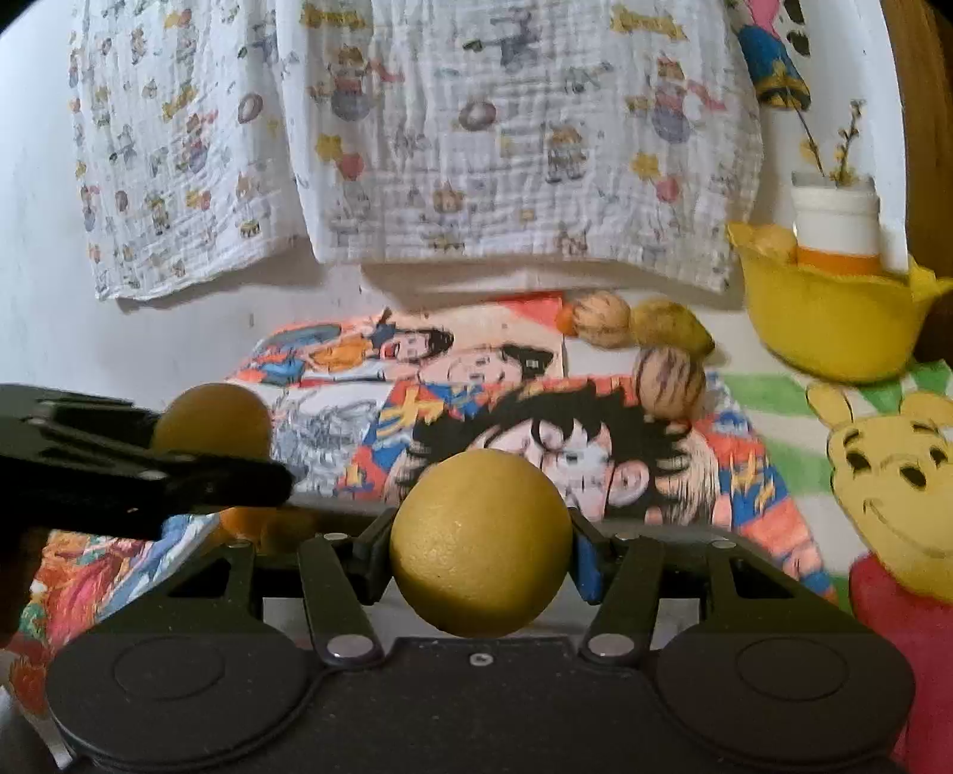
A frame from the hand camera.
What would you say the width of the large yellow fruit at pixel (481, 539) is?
~2 inches

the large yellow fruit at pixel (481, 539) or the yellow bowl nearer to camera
the large yellow fruit

